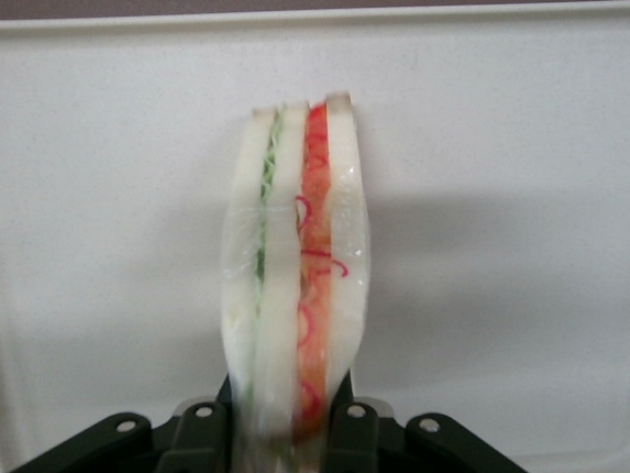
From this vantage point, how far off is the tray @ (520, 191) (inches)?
8.6 in
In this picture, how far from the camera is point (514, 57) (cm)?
20.4 cm
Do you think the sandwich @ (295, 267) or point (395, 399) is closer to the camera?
the sandwich @ (295, 267)
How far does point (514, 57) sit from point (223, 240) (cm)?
16.6 cm
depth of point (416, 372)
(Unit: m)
0.241 m
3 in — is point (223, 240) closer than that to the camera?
no
